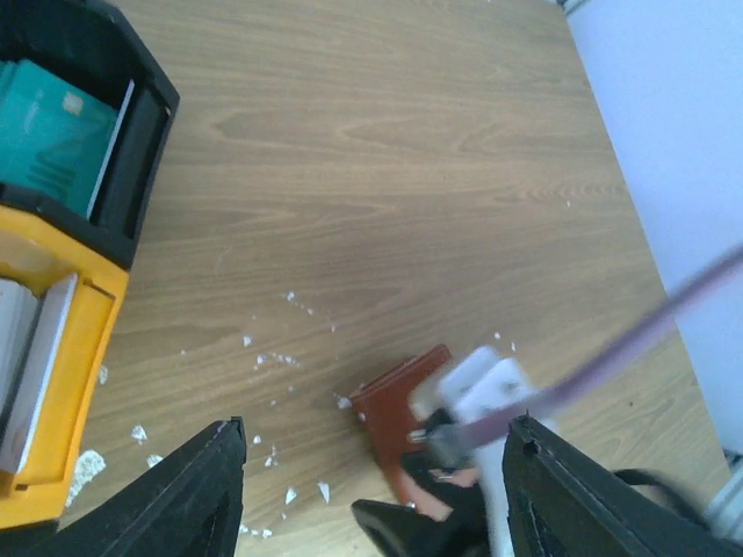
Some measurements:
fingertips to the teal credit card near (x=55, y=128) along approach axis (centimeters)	19
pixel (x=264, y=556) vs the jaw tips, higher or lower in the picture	lower
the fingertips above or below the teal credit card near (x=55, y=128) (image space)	below
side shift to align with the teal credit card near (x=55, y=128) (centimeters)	left: 17
